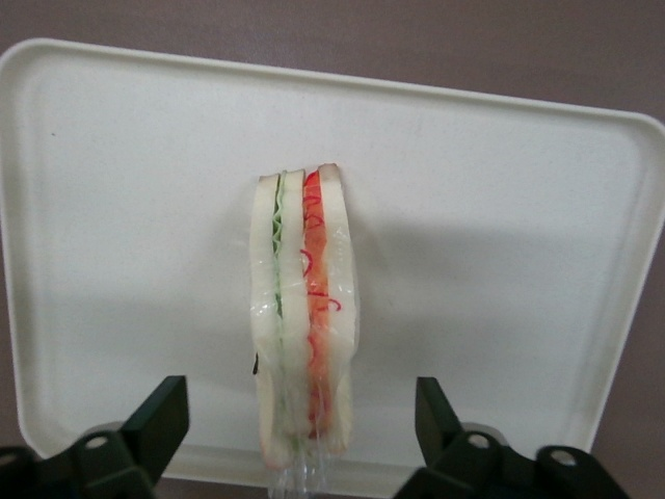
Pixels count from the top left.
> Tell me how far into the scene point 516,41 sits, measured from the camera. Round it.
22 centimetres
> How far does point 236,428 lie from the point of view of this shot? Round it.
28 centimetres
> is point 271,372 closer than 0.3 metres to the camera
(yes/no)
yes
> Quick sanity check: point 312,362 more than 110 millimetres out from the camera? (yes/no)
yes
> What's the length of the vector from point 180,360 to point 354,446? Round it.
13 centimetres
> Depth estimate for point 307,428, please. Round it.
17 centimetres
